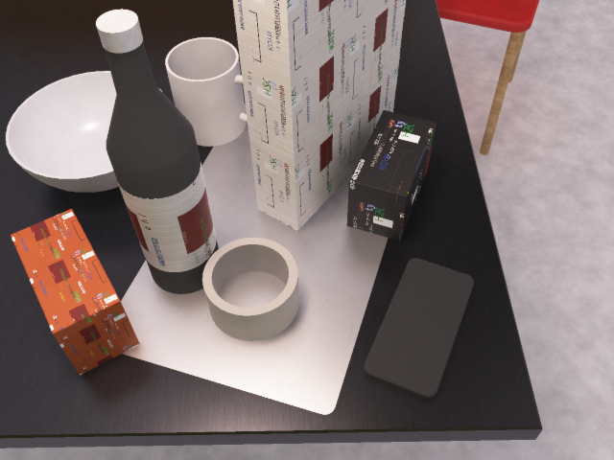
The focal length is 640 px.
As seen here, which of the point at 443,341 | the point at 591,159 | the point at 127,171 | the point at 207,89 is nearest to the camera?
the point at 127,171

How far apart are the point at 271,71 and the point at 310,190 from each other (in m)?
0.169

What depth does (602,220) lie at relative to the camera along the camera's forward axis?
70.20 inches

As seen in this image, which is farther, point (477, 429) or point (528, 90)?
point (528, 90)

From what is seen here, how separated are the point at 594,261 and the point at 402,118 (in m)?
1.191

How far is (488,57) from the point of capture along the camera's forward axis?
2.267 m

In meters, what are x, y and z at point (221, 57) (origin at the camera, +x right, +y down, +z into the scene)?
(-0.108, -0.217, 0.803)

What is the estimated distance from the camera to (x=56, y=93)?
79.7 centimetres

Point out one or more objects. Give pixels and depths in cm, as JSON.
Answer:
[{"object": "bowl", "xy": [66, 133], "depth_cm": 81.0}, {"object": "box", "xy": [389, 174], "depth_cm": 67.0}, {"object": "bottle", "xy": [155, 163], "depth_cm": 52.5}]

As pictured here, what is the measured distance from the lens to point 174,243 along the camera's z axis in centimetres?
60.4

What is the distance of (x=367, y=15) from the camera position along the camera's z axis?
62.3 centimetres

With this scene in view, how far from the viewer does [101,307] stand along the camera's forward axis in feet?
1.860

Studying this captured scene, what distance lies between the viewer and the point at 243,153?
802 mm

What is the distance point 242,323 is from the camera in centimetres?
60.8

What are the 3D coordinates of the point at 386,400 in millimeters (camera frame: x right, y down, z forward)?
(74, 159, 593)

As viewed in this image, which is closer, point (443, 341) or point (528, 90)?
point (443, 341)

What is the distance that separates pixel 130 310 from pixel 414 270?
0.300m

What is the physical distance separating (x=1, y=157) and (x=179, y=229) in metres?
0.357
